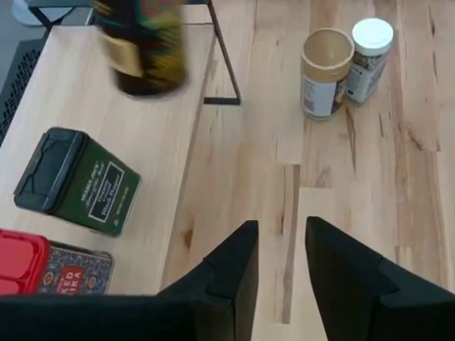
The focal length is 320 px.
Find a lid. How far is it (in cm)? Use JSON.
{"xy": [38, 191], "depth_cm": 19.7}
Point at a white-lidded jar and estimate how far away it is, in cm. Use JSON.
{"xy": [372, 30], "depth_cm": 35.7}
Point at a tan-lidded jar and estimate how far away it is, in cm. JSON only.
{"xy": [328, 45], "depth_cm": 35.9}
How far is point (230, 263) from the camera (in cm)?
7.3
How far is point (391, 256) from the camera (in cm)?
37.1
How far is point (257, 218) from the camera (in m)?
0.41
